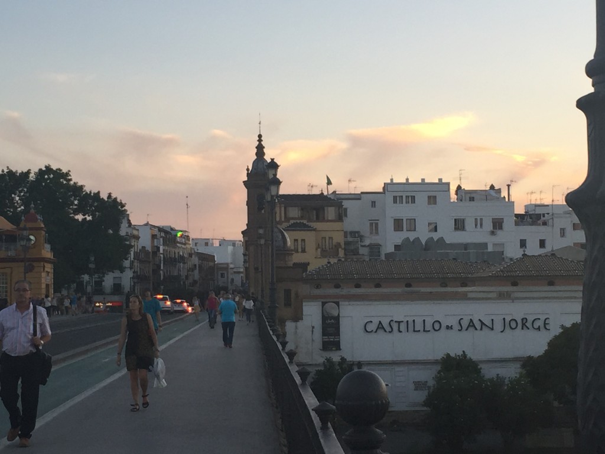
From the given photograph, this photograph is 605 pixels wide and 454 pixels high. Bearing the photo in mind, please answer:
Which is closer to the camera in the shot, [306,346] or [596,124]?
[596,124]

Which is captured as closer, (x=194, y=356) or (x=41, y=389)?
(x=41, y=389)

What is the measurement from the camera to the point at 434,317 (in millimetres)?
66688

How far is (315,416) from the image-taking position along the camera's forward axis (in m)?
6.47

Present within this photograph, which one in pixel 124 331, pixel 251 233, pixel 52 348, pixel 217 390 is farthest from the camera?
pixel 251 233

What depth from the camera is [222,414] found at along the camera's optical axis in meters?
11.9

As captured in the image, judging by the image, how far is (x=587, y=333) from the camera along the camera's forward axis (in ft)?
10.7

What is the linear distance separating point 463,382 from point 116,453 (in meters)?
47.5

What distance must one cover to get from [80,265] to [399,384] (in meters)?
32.0

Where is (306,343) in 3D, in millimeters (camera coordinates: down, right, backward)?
(8240, 315, -63531)

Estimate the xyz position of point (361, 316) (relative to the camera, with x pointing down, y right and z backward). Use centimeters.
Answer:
(661, 434, -6606)

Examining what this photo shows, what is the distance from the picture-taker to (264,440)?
986cm

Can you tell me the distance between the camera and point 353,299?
66.7 meters

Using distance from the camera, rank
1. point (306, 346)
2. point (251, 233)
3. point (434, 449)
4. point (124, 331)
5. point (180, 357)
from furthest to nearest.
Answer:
point (251, 233) → point (306, 346) → point (434, 449) → point (180, 357) → point (124, 331)

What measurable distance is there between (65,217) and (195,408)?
69.5 meters

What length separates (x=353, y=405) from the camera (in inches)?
154

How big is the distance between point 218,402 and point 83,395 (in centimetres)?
230

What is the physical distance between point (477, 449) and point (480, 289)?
16.9 metres

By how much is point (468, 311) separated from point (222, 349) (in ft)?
146

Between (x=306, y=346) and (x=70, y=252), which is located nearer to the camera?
(x=306, y=346)

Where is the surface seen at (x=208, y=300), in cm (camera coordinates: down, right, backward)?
(329, -419, -4003)

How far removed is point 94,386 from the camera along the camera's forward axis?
15414 mm

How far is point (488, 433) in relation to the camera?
182 ft
